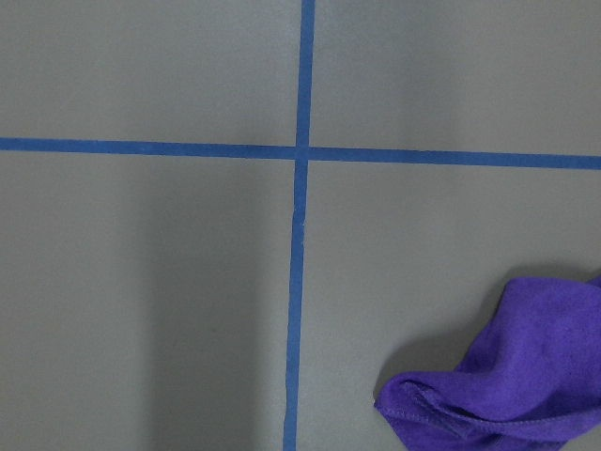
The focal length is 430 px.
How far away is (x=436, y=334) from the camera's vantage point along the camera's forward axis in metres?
0.333

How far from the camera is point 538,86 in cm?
32.4

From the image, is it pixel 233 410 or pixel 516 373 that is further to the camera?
pixel 233 410

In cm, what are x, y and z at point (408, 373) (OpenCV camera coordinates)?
(7.7, 10.7, 31.2)

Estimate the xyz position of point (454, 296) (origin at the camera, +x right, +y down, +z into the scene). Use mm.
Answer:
(117, 55, 332)

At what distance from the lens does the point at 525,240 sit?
0.328 meters

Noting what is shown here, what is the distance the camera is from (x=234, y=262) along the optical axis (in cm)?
33.6

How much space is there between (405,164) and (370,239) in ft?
0.204

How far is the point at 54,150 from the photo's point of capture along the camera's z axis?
1.115ft

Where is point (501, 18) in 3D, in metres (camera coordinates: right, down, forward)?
(0.150, -0.154, 0.325)

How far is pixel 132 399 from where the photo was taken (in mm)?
340

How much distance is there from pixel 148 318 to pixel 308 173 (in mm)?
168

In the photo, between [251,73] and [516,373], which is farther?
[251,73]

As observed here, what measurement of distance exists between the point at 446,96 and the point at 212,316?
0.803ft

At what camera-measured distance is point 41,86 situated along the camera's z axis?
34.0 cm

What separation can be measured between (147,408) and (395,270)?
0.221 m

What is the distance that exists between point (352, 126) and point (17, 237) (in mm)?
277

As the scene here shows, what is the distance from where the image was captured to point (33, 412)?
13.53 inches

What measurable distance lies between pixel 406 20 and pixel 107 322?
0.327 metres

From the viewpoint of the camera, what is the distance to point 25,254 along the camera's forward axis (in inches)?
13.49

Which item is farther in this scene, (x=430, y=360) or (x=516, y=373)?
(x=430, y=360)
